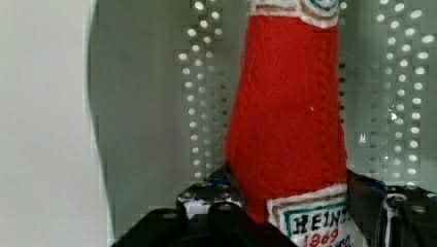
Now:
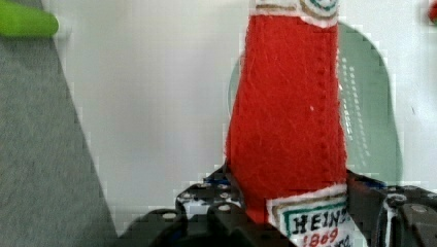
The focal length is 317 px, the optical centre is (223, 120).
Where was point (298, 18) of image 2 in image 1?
moved
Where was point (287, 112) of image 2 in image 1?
moved
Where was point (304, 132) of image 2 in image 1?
moved
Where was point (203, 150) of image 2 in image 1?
hidden
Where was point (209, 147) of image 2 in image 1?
hidden
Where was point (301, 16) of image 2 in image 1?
moved
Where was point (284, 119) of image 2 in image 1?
moved
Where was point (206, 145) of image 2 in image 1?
hidden
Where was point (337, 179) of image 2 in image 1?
moved
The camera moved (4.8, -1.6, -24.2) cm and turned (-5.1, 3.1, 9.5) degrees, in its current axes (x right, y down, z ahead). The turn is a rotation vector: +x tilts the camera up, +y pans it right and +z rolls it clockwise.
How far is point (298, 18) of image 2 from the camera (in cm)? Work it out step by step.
In image 1: it moved, so can't triangulate
Estimated depth ≈ 13.1 cm
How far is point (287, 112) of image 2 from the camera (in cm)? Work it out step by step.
In image 1: it moved, so can't triangulate
Estimated depth ≈ 13.1 cm
